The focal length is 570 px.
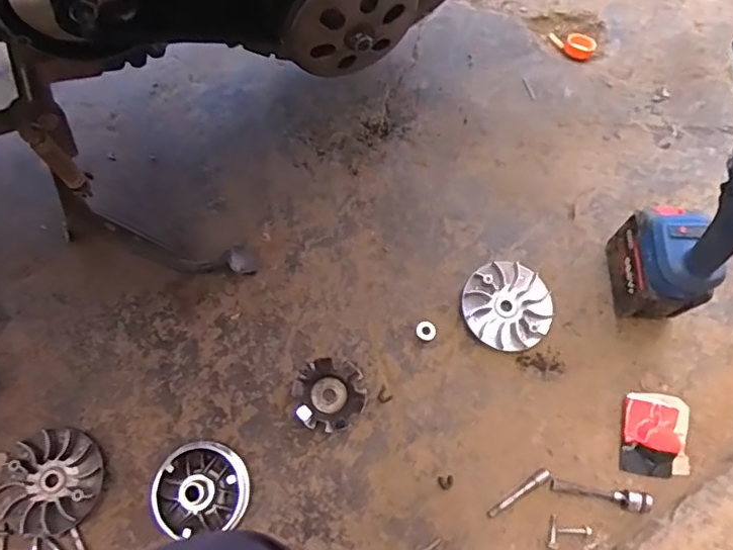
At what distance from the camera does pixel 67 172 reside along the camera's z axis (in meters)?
0.585

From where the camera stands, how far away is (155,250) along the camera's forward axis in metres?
0.691

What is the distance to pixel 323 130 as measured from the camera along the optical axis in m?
0.785

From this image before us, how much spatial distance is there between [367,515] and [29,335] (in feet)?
1.451

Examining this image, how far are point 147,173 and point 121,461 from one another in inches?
15.01

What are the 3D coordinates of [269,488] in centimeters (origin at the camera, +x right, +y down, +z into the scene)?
(-10.9, 24.0, 63.4)

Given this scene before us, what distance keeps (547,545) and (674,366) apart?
0.877ft

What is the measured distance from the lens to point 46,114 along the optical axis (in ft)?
1.802

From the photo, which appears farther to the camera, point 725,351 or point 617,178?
point 617,178

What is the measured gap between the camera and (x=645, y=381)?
0.701 m

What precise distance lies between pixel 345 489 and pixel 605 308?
393 mm

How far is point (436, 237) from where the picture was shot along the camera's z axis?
2.440ft

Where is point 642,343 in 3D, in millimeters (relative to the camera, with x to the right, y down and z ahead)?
(340, 84, 720)

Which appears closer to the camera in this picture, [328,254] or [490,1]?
[328,254]

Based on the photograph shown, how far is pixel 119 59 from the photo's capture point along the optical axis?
1.777 feet

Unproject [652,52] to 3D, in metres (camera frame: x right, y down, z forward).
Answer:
(0.432, -0.338, 0.882)

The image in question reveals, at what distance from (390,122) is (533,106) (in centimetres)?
20.7

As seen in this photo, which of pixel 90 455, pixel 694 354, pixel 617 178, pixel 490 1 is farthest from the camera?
pixel 490 1

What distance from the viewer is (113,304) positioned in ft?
2.229

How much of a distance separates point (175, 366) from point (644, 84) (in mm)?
773

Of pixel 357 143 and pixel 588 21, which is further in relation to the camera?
pixel 588 21

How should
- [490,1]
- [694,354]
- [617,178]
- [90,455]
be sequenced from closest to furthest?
[90,455], [694,354], [617,178], [490,1]

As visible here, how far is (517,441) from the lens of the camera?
67.0 centimetres
